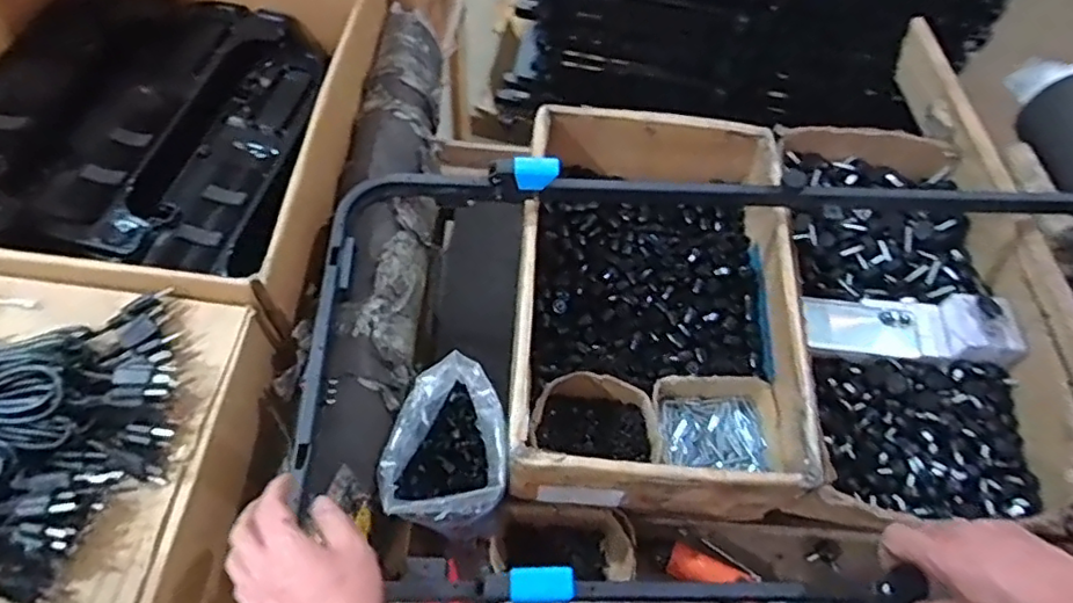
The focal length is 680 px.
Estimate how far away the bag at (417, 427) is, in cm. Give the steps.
Endpoints: (453, 350), (453, 538)
Physical size ~ 22.7 cm
Size in pixels = 538 - 350 = 188 px
Depth = focal length * physical size / size in pixels = 680 * 22.7 / 188 = 82.1 cm
